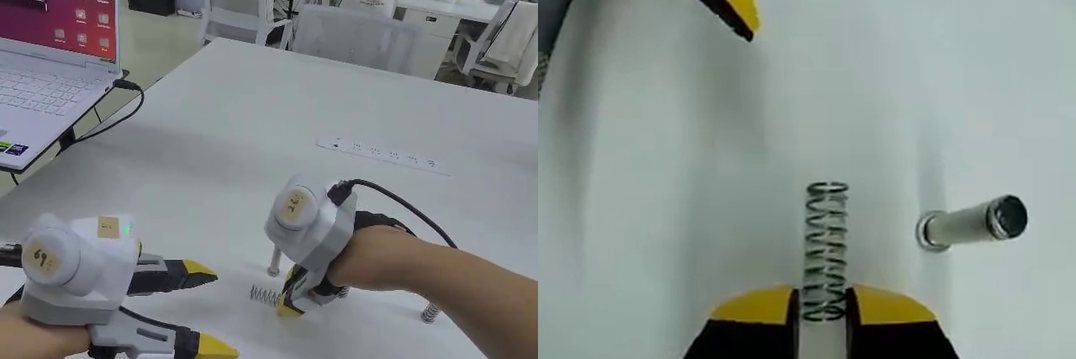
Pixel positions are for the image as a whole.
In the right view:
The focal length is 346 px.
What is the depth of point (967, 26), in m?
0.161
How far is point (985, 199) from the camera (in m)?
0.131
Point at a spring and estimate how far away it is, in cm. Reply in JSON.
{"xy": [828, 234], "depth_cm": 12.3}
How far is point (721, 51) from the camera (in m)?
0.156
